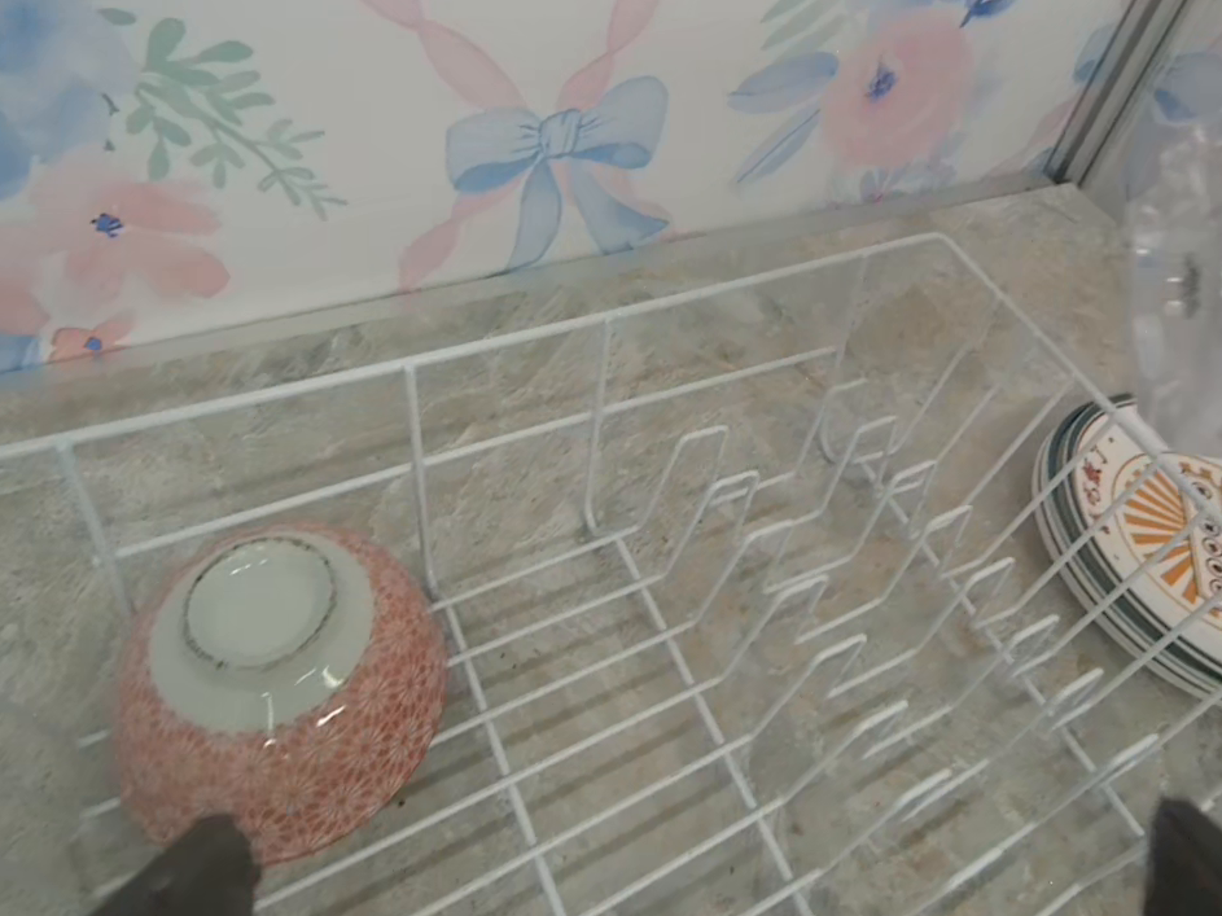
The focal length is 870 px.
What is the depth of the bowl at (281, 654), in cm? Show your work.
Actual span ≈ 10.6 cm
Opposite edges: (119, 661), (437, 724)
Apparent span = √((437 - 119)² + (724 - 661)²) = 324 px
Depth = focal length · actual span / apparent span = 870 · 10.6 / 324 = 28.5 cm
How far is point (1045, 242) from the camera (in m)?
0.693
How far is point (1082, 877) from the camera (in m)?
0.367
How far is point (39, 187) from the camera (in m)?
0.402
